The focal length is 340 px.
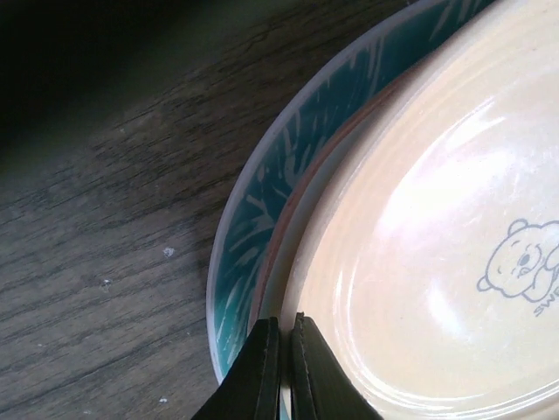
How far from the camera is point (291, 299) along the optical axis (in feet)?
0.286

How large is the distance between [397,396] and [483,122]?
105mm

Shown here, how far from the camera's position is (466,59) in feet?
0.282

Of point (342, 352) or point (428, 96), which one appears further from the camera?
point (342, 352)

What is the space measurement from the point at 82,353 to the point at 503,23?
0.569ft

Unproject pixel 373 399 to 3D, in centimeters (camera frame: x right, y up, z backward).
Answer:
(3.4, -7.1, -12.9)

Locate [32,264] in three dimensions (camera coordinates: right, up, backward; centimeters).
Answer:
(-8.5, -1.8, -11.5)

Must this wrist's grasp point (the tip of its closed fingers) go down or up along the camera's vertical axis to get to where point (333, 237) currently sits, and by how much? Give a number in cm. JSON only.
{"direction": "up", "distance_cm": 2.8}

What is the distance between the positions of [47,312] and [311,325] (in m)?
0.100

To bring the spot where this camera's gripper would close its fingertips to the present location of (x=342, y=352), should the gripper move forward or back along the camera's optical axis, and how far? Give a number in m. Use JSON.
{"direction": "forward", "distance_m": 0.019}

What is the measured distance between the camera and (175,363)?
0.471 ft

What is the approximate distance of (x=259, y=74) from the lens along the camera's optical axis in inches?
4.32

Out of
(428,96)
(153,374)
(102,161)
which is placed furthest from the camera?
(153,374)

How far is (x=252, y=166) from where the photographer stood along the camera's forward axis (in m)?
0.092

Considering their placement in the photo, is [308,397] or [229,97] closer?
[308,397]

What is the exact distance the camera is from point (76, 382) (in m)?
0.136

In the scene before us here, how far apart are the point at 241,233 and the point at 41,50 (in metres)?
0.076

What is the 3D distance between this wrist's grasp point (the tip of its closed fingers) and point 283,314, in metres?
0.012

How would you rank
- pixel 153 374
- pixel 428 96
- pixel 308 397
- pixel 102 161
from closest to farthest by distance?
pixel 308 397
pixel 428 96
pixel 102 161
pixel 153 374

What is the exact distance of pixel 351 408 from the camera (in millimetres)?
55

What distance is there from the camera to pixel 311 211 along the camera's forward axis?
3.51 inches

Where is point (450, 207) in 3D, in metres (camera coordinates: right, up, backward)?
(0.054, 0.002, -0.110)

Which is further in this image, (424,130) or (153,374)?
(153,374)

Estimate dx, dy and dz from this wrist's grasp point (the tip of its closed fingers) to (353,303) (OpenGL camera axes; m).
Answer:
(0.022, 0.006, -0.014)

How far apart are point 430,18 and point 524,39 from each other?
0.026 m

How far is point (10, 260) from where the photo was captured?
11.3cm
